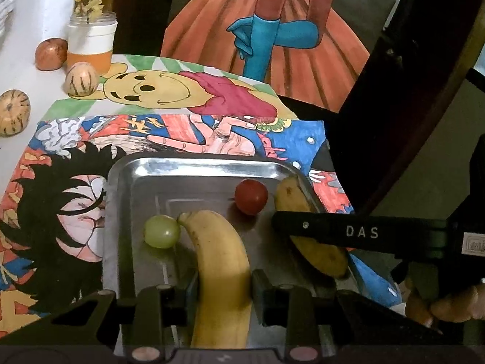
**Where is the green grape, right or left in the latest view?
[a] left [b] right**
[a]

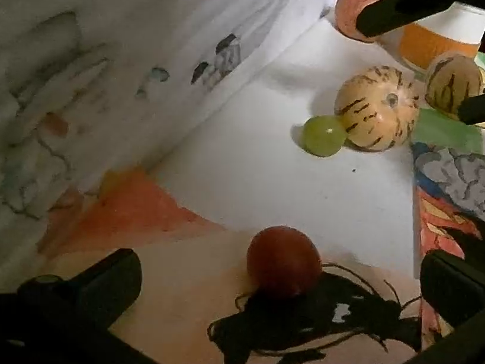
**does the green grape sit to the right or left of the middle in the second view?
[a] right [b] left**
[a]

